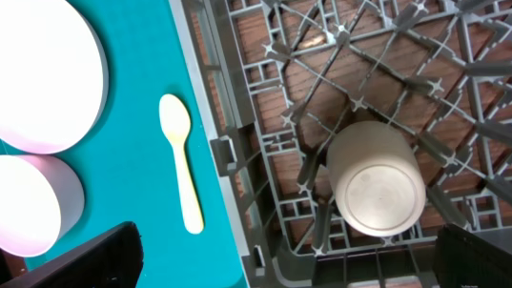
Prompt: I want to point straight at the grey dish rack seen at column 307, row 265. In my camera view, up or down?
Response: down

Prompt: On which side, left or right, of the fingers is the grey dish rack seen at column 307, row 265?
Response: right

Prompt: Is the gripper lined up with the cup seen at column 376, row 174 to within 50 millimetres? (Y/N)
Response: N.

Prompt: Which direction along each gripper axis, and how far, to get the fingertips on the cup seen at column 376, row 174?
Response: Right by 56 millimetres; down by 37 millimetres; forward by 93 millimetres.

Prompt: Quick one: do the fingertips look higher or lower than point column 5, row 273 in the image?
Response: Higher.

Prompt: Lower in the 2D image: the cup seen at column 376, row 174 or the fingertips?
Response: The fingertips.

